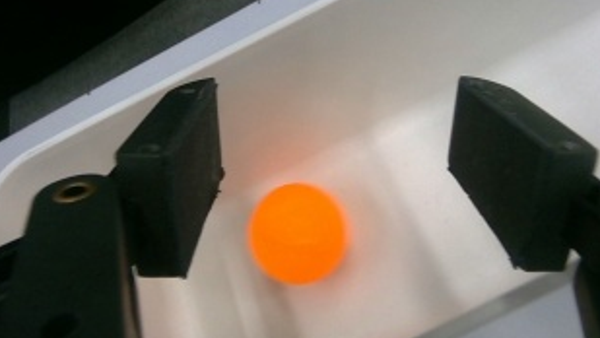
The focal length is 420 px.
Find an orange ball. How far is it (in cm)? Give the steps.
Position in the image: (300, 232)
Edges: (299, 183), (299, 284)
Apparent size = 284 - 183 = 101 px
Physical size ≈ 4.2 cm
Distance from the camera = focal length × physical size / apparent size = 420 × 4.2 / 101 = 17.5 cm
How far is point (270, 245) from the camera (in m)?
0.180
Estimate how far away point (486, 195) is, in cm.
9.1
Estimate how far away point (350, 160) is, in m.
0.208
